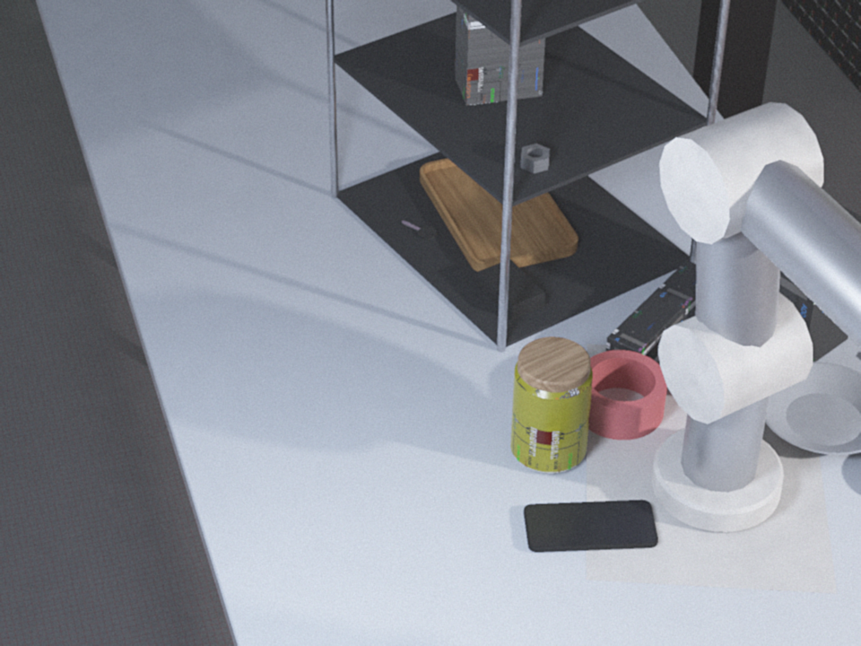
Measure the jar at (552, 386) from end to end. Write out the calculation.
True size ≈ 15.6 cm
Edge pixels: (547, 472), (555, 336)
Size in the image = √((555 - 547)² + (472 - 336)²) = 136 px
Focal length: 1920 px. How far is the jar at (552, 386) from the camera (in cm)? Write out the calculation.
Distance = focal length × true size / size in the image = 1920 × 15.6 / 136 = 220.2 cm
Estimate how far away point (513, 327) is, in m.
2.358
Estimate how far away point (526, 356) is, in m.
2.115
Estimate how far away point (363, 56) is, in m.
2.427
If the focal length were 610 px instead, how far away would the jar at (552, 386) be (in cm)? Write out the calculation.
Distance = focal length × true size / size in the image = 610 × 15.6 / 136 = 70.0 cm
